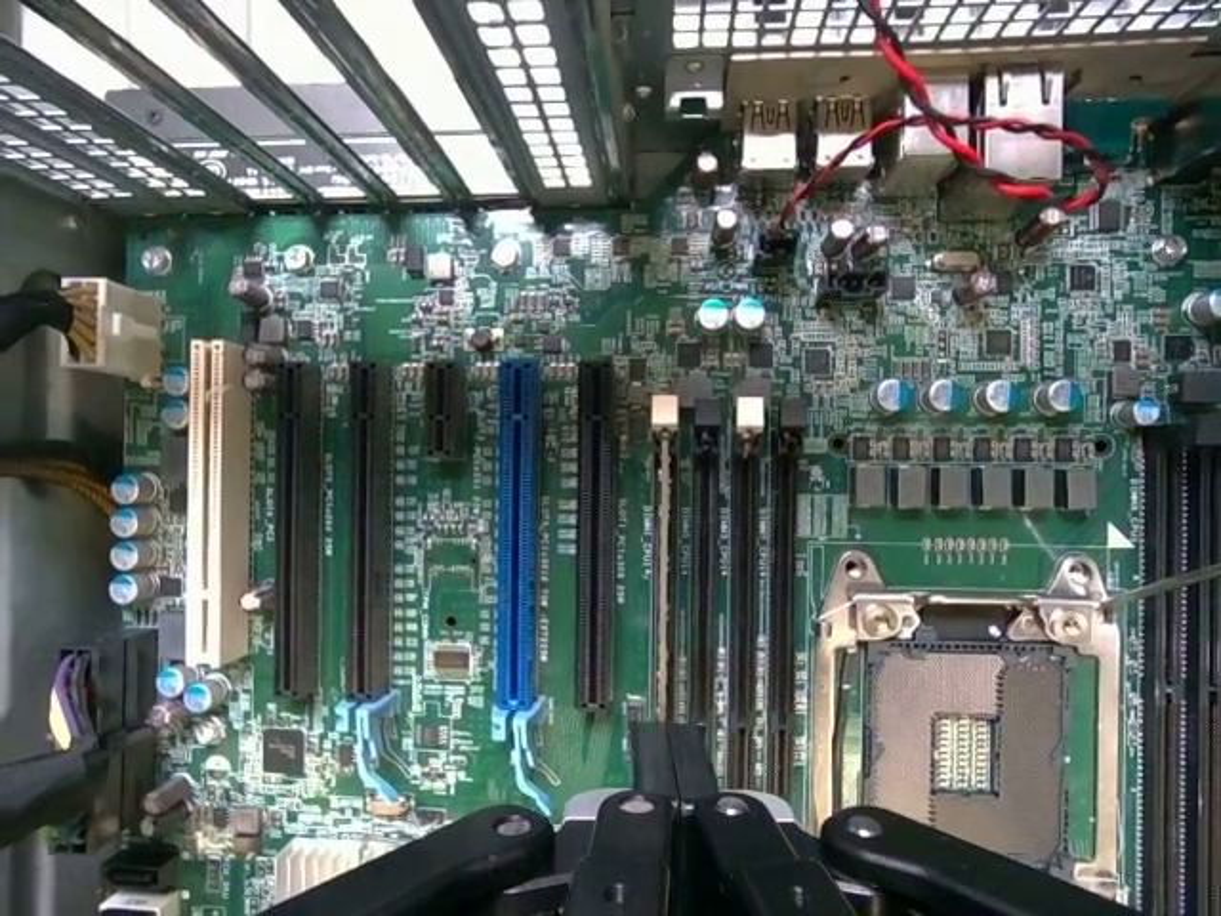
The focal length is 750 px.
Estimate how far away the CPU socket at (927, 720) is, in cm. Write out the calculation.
Physical size ≈ 7.7 cm
Opposite edges: (811, 718), (1118, 725)
Apparent size = √((1118 - 811)² + (725 - 718)²) = 307 px
Distance from the camera = focal length × physical size / apparent size = 750 × 7.7 / 307 = 18.8 cm
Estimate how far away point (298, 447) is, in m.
0.201
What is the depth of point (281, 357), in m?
0.206
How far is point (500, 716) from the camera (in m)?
0.190
